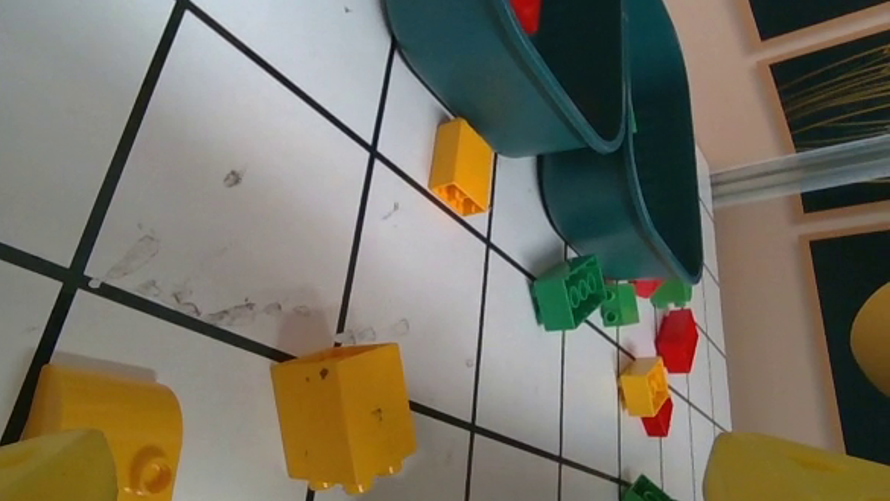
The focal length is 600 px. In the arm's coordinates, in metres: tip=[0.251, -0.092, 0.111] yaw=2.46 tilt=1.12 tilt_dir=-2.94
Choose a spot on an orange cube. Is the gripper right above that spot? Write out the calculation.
Orange cube: pixel (344, 414)
Going straight down, the gripper lands at: (127, 449)
Gap right in the picture ≈ 0.062 m
Gap up in the picture ≈ 0.009 m
Picture right, in the arm's axes = (cos(yaw), sin(yaw)) = (cos(2.46), sin(2.46)) = (-0.777, 0.630)
Picture up, in the arm's axes = (-sin(yaw), cos(yaw)) = (-0.630, -0.777)
Move = gap right × picture right + gap up × picture up = 0.062 × (-0.777, 0.630) + 0.009 × (-0.630, -0.777) = (-0.054, 0.032) m
Goal = tip + move = (0.251, -0.092) + (-0.054, 0.032) = (0.197, -0.060) m
Distance to move = √((-0.054)² + 0.032²) = 0.063 m
Lined up (within 0.02 m)? 0.063 ≥ 0.02, so no
